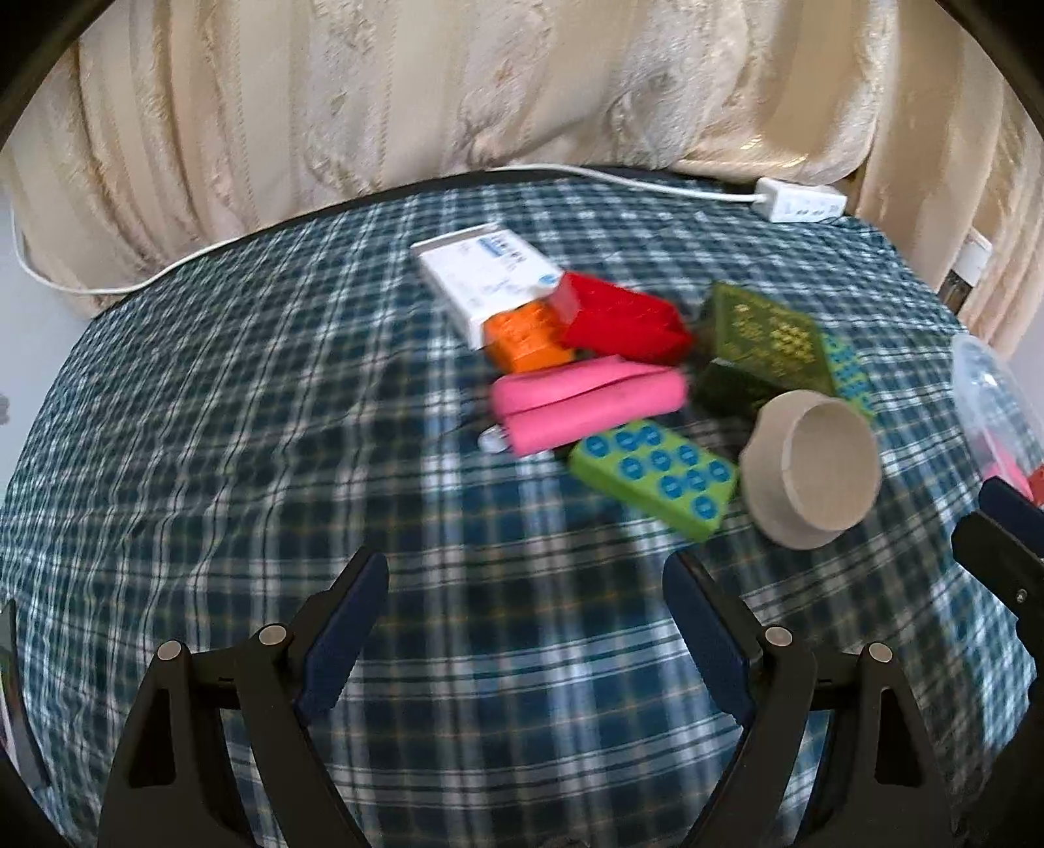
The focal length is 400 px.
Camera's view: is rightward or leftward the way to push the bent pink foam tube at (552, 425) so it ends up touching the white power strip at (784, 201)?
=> Rightward
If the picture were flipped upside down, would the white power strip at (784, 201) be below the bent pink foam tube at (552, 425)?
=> Yes
